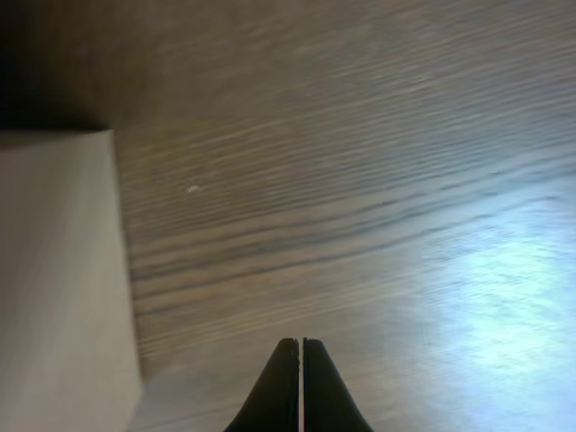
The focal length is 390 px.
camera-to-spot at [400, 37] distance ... 6.1 inches
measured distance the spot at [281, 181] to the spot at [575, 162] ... 5.3 inches
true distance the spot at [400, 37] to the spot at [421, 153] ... 1.9 inches
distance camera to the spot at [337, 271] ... 7.5 inches
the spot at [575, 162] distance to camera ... 6.8 inches
